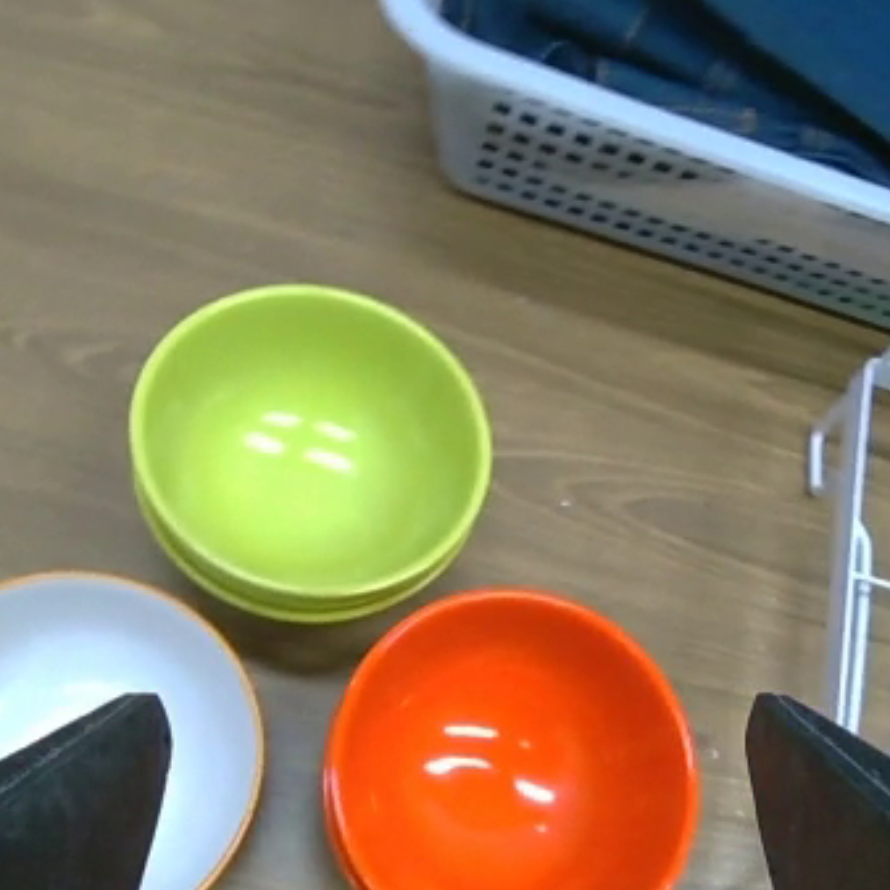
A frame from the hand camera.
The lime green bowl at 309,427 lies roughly 0.23 m from the fingertips.
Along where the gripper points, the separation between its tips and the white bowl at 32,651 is 0.10 m.
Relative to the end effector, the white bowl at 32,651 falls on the left.
